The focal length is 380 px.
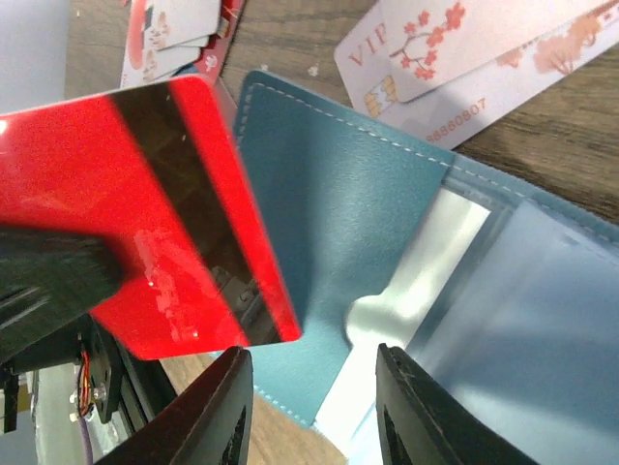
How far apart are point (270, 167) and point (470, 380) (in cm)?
7.4

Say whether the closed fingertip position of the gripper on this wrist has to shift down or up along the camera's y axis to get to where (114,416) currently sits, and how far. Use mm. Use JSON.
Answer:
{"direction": "down", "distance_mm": 125}

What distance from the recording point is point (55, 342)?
1.143ft

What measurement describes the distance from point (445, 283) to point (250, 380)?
0.055 meters

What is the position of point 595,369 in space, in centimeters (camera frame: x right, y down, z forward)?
(5.6, 2.7, 7.3)

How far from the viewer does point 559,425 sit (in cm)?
7.9

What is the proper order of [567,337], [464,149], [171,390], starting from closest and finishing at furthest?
[567,337]
[464,149]
[171,390]

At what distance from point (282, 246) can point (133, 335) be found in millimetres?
51

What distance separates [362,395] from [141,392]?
22.6 centimetres

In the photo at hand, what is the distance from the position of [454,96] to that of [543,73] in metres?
0.021

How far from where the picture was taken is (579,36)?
7.8cm

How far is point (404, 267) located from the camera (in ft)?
0.334

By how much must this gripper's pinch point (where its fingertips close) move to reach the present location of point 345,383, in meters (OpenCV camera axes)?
(0.011, 0.015, 0.028)

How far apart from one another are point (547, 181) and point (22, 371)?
1.395 ft

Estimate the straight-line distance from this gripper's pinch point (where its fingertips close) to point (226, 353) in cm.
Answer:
2.3

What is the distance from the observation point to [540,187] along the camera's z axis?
8.4 cm

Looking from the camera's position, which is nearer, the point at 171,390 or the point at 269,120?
the point at 269,120

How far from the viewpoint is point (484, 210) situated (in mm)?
88

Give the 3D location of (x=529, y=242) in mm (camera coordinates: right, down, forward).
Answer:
(48, 2, 81)

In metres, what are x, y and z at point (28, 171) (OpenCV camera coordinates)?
(-0.052, -0.011, 0.070)

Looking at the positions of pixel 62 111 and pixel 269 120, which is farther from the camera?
pixel 269 120

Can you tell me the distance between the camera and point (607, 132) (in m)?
0.075

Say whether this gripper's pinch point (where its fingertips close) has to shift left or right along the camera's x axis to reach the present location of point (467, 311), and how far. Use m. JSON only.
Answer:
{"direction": "right", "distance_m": 0.038}

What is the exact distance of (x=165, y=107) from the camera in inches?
2.50

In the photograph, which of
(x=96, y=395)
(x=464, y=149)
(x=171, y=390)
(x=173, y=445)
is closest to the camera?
(x=173, y=445)

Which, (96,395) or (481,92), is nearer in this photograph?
(481,92)

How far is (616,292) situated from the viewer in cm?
7.0
